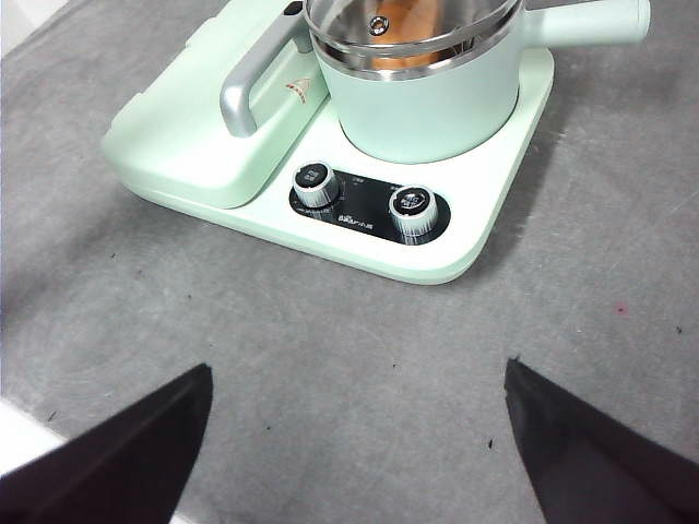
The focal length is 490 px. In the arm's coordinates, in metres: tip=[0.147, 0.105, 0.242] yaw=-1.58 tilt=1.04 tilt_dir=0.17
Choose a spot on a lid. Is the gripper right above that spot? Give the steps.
Lid: pixel (391, 35)
Going straight down, the gripper lands: below the image
Offset right in the image ≈ 0.001 m
Offset up in the image ≈ 0.281 m
Image right, in the arm's axes = (cos(yaw), sin(yaw)) = (cos(-1.58), sin(-1.58)) = (-0.009, -1.000)
Image up, in the arm's axes = (-sin(yaw), cos(yaw)) = (1.000, -0.009)
Move = offset right · image right + offset up · image up = 0.001 · (-0.009, -1.000) + 0.281 · (1.000, -0.009) = (0.281, -0.004) m
New position = tip + move = (0.147, 0.105) + (0.281, -0.004) = (0.428, 0.101) m
Distance to move = √(0.281² + (-0.004)²) = 0.281 m
Lined up (within 0.02 m)? 0.281 ≥ 0.02, so no
